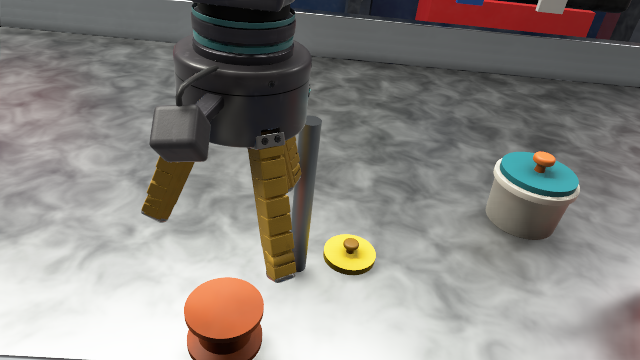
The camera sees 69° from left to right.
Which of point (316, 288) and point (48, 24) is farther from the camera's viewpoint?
point (48, 24)

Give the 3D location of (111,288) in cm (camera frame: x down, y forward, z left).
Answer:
(10.9, 46.4, 20.9)

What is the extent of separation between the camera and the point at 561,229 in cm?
62.4

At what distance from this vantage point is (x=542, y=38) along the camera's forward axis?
3.540 feet

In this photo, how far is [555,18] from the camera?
179.7 cm

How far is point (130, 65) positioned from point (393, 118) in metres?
0.54

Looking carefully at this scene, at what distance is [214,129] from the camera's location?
0.28 meters

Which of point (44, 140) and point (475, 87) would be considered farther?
point (475, 87)

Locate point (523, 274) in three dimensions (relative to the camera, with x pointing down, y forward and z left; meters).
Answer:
(0.110, 0.542, -0.238)

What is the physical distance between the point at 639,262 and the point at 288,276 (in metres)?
0.50

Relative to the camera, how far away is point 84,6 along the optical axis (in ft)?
3.39

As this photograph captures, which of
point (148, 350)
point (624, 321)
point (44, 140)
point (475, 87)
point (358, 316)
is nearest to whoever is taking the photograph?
point (148, 350)

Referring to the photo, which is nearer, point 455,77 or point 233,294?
point 233,294

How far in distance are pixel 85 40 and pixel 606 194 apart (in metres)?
1.07

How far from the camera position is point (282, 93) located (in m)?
0.28

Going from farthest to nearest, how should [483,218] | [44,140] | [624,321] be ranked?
[44,140] → [483,218] → [624,321]

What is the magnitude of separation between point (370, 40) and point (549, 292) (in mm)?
731

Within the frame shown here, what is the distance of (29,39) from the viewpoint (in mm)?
1012

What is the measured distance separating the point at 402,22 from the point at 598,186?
555mm

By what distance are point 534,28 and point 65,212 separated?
71.61 inches

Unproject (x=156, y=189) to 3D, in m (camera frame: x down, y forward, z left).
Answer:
(0.007, 0.349, 0.123)

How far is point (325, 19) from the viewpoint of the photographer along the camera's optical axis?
1052 millimetres

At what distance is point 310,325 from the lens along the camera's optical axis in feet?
1.48
